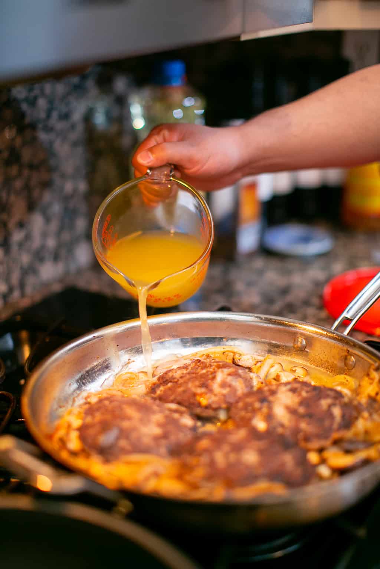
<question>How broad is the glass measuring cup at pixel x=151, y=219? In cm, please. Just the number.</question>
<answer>9.7</answer>
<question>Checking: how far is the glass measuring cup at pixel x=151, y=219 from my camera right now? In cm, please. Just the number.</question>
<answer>64.4</answer>
